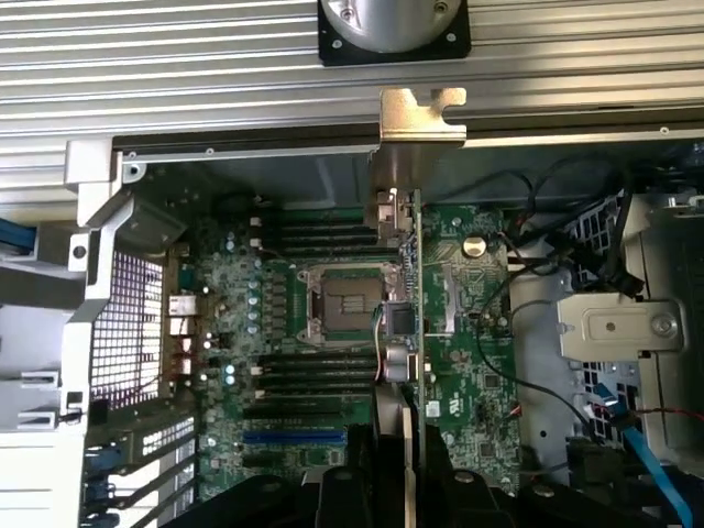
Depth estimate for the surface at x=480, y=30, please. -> approx. 46cm
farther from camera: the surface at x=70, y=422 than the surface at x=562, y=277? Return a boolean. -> false
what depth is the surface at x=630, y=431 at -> approx. 27cm
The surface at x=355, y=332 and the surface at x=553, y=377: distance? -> approx. 19cm
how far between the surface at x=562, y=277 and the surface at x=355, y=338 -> approx. 20cm
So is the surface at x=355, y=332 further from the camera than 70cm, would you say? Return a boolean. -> false
